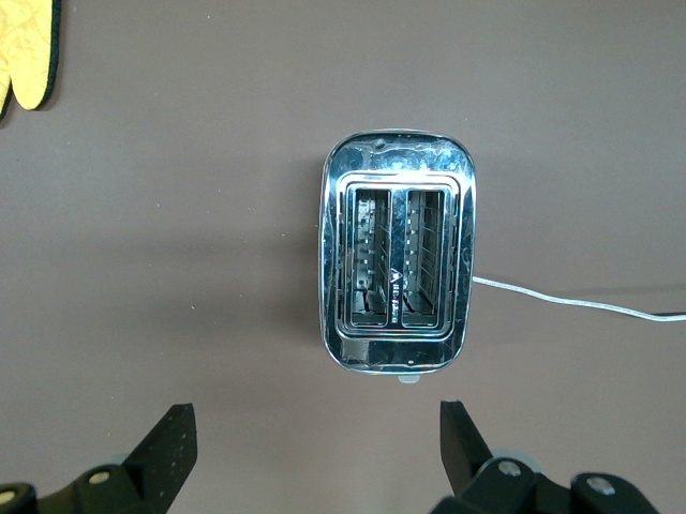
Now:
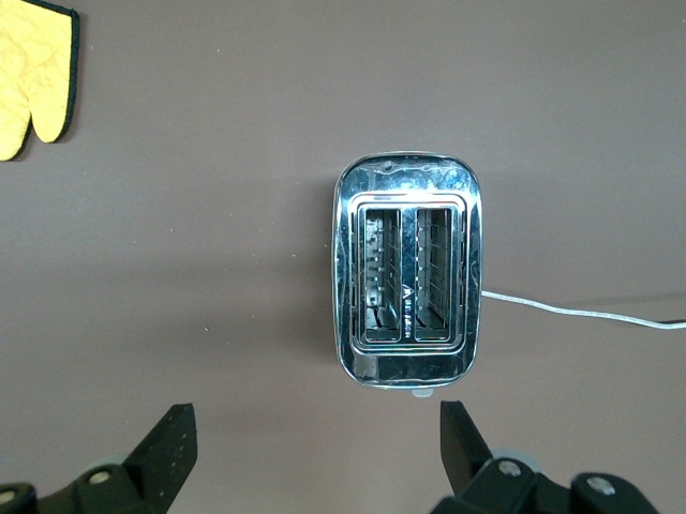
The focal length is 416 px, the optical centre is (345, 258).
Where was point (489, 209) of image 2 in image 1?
[485, 193]
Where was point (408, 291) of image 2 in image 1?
[397, 276]
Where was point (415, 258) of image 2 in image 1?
[405, 241]
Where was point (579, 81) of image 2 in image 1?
[586, 62]
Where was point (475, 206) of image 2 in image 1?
[469, 189]
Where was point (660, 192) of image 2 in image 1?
[663, 180]
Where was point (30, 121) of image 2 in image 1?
[10, 86]
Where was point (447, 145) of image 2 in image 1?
[445, 124]
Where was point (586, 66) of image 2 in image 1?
[594, 46]
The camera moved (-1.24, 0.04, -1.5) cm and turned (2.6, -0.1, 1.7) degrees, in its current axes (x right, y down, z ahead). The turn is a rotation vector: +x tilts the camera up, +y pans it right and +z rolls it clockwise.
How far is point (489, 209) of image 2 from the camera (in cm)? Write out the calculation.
Same point in image 1: (485, 193)
Lens distortion: small
With the camera's turn undone = (485, 193) rotated by (-2.6, 0.1, -1.7) degrees = (483, 208)
Shift in x = 483 - 489 = -6 px, too small to triangulate
Depth: about 59.8 cm
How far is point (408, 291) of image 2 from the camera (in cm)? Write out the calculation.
Same point in image 1: (397, 276)
Lens distortion: small
With the camera's turn undone = (397, 276) rotated by (-2.6, 0.1, -1.7) degrees = (399, 293)
Shift in x = 399 - 408 = -9 px, too small to triangulate
Depth: about 43.2 cm
